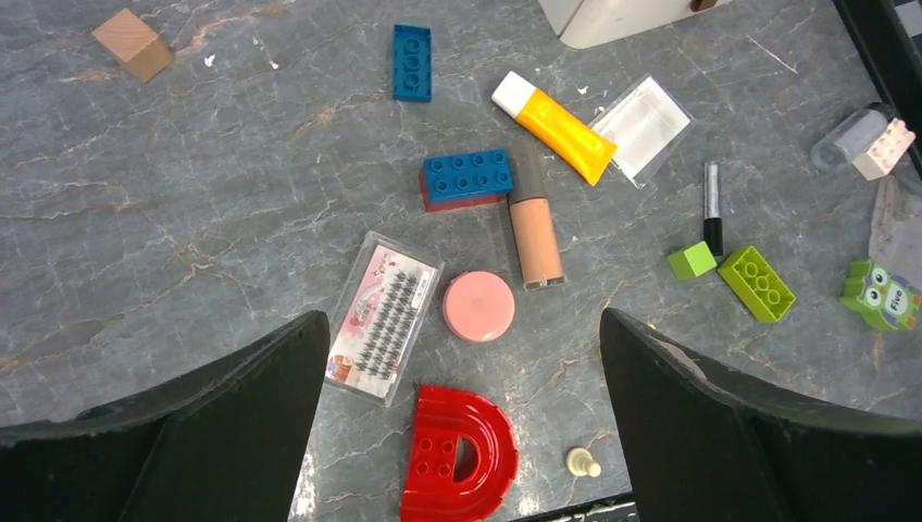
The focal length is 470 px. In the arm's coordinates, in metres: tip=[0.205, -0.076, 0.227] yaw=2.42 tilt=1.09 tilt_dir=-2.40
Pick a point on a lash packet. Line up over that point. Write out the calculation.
Lash packet: pixel (384, 318)
Where the gripper would land: (406, 342)
Error right in the image: about -0.017 m
Error up in the image: about 0.019 m
Image right, in the arm's axes = (cos(yaw), sin(yaw)) = (cos(2.42), sin(2.42)) = (-0.751, 0.661)
Image up, in the arm's axes = (-sin(yaw), cos(yaw)) = (-0.661, -0.751)
Move = error right * image right + error up * image up = -0.017 * (-0.751, 0.661) + 0.019 * (-0.661, -0.751) = (0.000, -0.026) m
New position = tip + move = (0.205, -0.076) + (0.000, -0.026) = (0.205, -0.102) m
Length of the move = sqrt(0.000^2 + (-0.026)^2) = 0.026 m
Already lined up (within 0.02 m)? 0.026 >= 0.02, so no
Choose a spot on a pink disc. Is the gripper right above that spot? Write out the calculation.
Pink disc: pixel (478, 306)
Where the gripper would land: (406, 342)
Error right in the image: about 0.054 m
Error up in the image: about 0.028 m
Image right, in the arm's axes = (cos(yaw), sin(yaw)) = (cos(2.42), sin(2.42)) = (-0.751, 0.661)
Image up, in the arm's axes = (-sin(yaw), cos(yaw)) = (-0.661, -0.751)
Move = error right * image right + error up * image up = 0.054 * (-0.751, 0.661) + 0.028 * (-0.661, -0.751) = (-0.059, 0.015) m
New position = tip + move = (0.205, -0.076) + (-0.059, 0.015) = (0.146, -0.061) m
Length of the move = sqrt((-0.059)^2 + 0.015^2) = 0.061 m
Lined up (within 0.02 m)? 0.061 >= 0.02, so no
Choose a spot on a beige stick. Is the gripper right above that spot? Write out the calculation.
Beige stick: pixel (536, 234)
Where the gripper would land: (406, 342)
Error right in the image: about 0.097 m
Error up in the image: about 0.083 m
Image right, in the arm's axes = (cos(yaw), sin(yaw)) = (cos(2.42), sin(2.42)) = (-0.751, 0.661)
Image up, in the arm's axes = (-sin(yaw), cos(yaw)) = (-0.661, -0.751)
Move = error right * image right + error up * image up = 0.097 * (-0.751, 0.661) + 0.083 * (-0.661, -0.751) = (-0.128, 0.002) m
New position = tip + move = (0.205, -0.076) + (-0.128, 0.002) = (0.077, -0.074) m
Length of the move = sqrt((-0.128)^2 + 0.002^2) = 0.128 m
Lined up (within 0.02 m)? 0.128 >= 0.02, so no
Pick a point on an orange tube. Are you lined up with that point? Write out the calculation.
Orange tube: pixel (560, 128)
Where the gripper would land: (406, 342)
Error right in the image: about 0.125 m
Error up in the image: about 0.178 m
Image right, in the arm's axes = (cos(yaw), sin(yaw)) = (cos(2.42), sin(2.42)) = (-0.751, 0.661)
Image up, in the arm's axes = (-sin(yaw), cos(yaw)) = (-0.661, -0.751)
Move = error right * image right + error up * image up = 0.125 * (-0.751, 0.661) + 0.178 * (-0.661, -0.751) = (-0.212, -0.051) m
New position = tip + move = (0.205, -0.076) + (-0.212, -0.051) = (-0.007, -0.127) m
Length of the move = sqrt((-0.212)^2 + (-0.051)^2) = 0.218 m
Lined up (within 0.02 m)? 0.218 >= 0.02, so no
